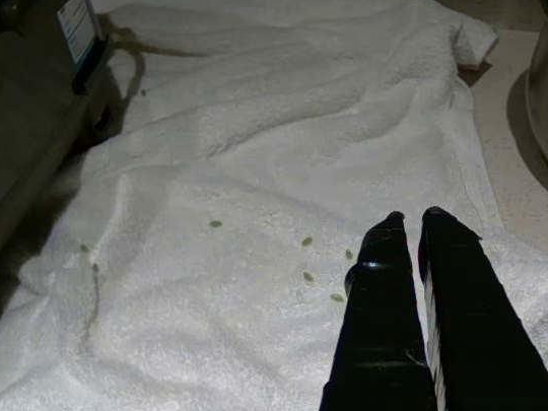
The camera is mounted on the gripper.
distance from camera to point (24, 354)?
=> 36.6cm
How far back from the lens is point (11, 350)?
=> 37.0cm
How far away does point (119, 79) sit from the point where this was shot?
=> 54.8cm
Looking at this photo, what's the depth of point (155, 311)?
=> 37.8cm
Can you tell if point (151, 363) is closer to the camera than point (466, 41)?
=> Yes
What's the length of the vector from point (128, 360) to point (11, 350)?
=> 6.5cm
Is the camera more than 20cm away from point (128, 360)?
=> Yes
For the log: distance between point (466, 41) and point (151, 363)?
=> 36.2cm
